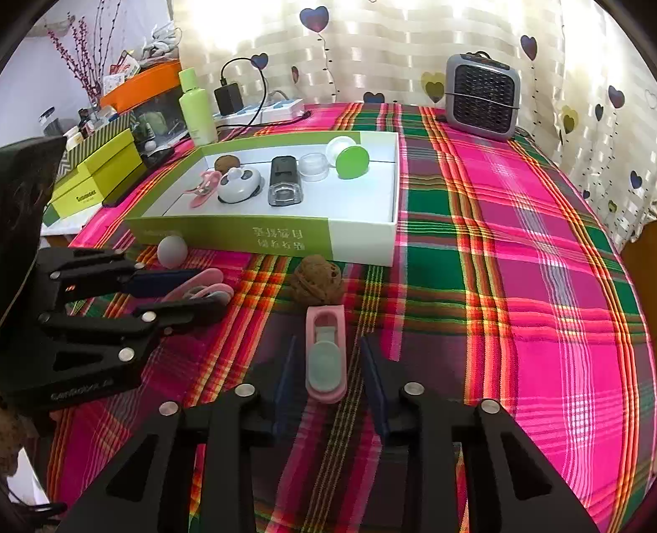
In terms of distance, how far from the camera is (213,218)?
15.8 centimetres

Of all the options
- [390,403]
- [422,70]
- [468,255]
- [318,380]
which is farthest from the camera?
[422,70]

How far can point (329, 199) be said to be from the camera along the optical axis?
212 millimetres

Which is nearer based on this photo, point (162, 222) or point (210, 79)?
point (162, 222)

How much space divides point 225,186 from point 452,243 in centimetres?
20.2

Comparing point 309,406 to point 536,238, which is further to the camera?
point 536,238

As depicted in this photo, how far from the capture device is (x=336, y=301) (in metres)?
0.129

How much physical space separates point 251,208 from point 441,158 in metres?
0.212

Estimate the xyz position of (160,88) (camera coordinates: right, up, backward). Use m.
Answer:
(-0.395, 0.431, -0.401)

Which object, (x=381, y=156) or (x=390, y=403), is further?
(x=381, y=156)

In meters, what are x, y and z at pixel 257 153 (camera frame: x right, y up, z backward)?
(-0.082, 0.131, -0.269)

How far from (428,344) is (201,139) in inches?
17.39

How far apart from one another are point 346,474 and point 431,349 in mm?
74

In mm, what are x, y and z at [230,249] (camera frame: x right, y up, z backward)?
(-72, 13, -181)

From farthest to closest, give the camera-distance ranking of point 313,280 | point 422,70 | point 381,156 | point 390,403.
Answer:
point 422,70 → point 381,156 → point 313,280 → point 390,403

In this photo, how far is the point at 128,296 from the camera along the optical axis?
0.168 m

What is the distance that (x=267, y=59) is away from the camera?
455mm

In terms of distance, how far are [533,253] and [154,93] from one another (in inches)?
28.97

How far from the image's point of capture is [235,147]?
26.8 centimetres

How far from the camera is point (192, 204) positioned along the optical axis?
0.239 meters

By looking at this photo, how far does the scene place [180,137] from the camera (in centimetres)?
51.2

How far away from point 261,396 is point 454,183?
23.7 cm

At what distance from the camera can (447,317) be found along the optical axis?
0.424ft
